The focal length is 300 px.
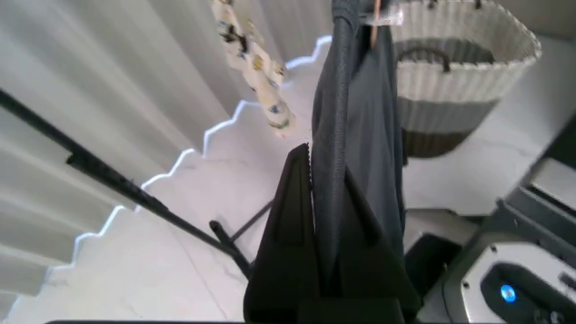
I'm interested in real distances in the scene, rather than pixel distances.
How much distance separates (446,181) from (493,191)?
0.148 metres

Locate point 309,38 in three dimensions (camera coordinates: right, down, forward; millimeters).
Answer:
(118, -676, 1614)

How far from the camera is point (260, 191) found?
1.288 metres

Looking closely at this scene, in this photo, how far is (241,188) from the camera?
1.322 metres

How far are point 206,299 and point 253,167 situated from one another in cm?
57.9

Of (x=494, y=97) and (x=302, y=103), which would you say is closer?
(x=494, y=97)

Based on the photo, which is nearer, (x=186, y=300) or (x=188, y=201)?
(x=186, y=300)

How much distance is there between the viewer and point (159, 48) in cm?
114.6

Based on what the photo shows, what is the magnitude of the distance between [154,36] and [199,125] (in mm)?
470

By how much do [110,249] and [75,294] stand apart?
21.7 cm

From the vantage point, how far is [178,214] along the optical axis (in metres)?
1.342

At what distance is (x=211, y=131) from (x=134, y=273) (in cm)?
74.6

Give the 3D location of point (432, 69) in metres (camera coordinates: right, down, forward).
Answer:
(0.388, -0.249, 0.790)

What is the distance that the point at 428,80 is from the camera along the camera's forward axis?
822 mm

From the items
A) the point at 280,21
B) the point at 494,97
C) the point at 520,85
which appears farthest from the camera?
the point at 280,21

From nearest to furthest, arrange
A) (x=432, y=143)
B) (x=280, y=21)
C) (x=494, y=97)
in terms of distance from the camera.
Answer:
(x=494, y=97), (x=432, y=143), (x=280, y=21)

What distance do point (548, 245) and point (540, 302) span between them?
71 mm

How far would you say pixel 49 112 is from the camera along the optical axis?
103.5 cm

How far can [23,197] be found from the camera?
1.117 metres

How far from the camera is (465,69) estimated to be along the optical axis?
760mm

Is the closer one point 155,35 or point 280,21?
point 155,35

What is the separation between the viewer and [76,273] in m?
1.304

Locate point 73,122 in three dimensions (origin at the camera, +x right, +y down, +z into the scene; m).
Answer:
(-0.810, -0.151, 1.100)
